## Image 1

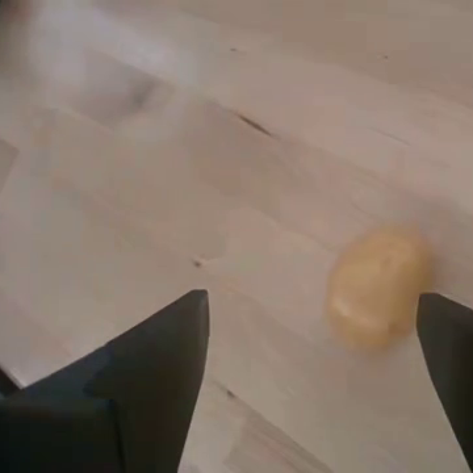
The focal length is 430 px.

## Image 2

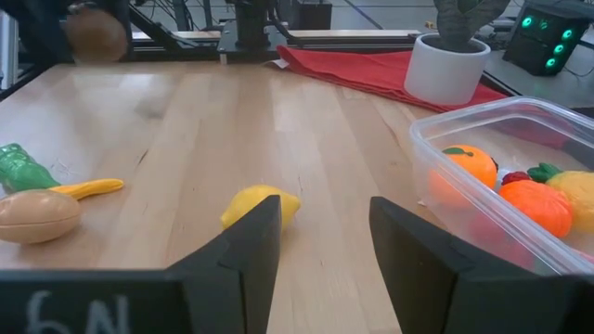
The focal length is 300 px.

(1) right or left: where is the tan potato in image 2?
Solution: left
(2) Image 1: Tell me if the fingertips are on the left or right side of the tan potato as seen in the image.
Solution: left
